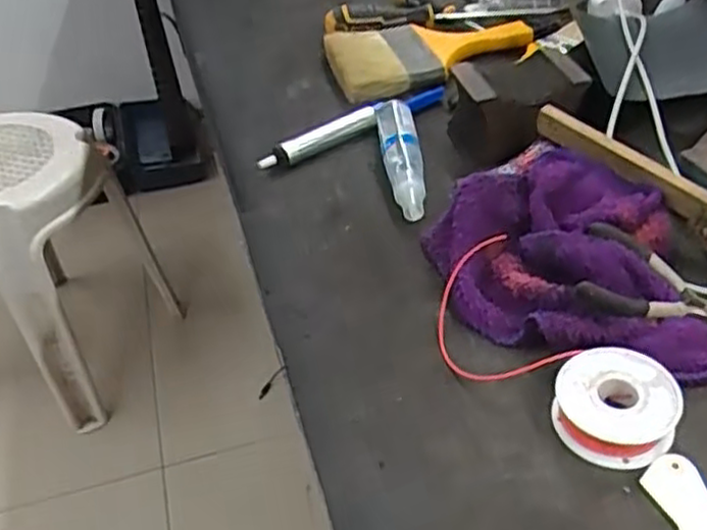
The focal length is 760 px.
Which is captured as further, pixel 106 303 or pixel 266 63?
pixel 106 303

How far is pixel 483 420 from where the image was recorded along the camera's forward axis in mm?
398

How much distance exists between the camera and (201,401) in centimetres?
139.6

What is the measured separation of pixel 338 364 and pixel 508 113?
0.257 meters

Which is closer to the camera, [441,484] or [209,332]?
[441,484]

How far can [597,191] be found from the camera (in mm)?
494

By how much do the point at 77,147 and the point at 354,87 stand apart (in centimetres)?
73.6

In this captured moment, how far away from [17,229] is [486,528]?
3.258 ft

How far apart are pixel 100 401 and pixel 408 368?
106.7cm

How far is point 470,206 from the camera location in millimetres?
488

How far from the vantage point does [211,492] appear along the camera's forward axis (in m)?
1.324

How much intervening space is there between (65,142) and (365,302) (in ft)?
3.051

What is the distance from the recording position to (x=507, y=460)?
377 mm

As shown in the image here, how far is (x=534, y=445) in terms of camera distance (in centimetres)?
38.4

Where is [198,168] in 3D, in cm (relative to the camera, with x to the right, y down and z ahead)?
(-39.2, -24.5, 194.7)

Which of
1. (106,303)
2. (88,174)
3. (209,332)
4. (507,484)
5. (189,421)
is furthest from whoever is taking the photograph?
(106,303)

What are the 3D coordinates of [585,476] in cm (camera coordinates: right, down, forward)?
(11.5, 10.5, 36.9)

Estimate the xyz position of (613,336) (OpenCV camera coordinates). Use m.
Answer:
(0.143, 0.040, 0.410)

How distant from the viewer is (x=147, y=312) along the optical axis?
1640mm

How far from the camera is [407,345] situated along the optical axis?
447mm

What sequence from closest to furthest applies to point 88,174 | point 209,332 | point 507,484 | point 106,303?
point 507,484 → point 88,174 → point 209,332 → point 106,303

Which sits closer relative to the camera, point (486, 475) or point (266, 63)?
point (486, 475)

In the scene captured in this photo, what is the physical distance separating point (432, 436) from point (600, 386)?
93mm
